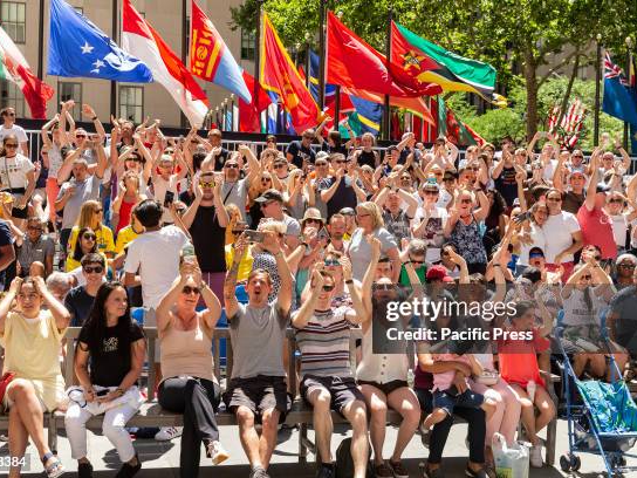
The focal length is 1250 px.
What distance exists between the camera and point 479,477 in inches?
376

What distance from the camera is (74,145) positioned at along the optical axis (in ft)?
59.0

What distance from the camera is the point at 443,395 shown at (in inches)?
383

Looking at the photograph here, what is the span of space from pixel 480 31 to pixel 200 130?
22.3 metres

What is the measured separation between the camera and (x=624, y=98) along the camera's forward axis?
2490cm

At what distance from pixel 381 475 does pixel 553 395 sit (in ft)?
5.63

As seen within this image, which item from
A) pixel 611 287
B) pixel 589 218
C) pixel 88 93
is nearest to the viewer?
pixel 611 287

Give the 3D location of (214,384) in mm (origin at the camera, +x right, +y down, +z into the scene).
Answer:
(-790, 1111, 9486)

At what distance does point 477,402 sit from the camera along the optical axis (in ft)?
32.0

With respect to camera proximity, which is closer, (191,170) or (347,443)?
(347,443)

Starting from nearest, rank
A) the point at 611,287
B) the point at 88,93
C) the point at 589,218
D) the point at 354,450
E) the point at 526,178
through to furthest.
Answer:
1. the point at 354,450
2. the point at 611,287
3. the point at 589,218
4. the point at 526,178
5. the point at 88,93

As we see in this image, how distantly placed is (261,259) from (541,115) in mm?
42040

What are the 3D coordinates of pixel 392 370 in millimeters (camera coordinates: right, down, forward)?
(587, 1040, 9841)

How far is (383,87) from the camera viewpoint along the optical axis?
21667mm

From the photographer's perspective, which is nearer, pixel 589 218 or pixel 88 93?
pixel 589 218

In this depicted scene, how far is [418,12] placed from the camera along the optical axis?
39841mm

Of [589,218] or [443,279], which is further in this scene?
[589,218]

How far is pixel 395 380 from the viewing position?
983 centimetres

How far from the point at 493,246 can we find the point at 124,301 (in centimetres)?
751

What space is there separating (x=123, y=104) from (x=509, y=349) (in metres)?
46.5

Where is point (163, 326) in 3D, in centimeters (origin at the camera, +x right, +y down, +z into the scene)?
(-118, 67, 950)

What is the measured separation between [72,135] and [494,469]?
9.55 metres

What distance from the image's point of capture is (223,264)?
1241 centimetres
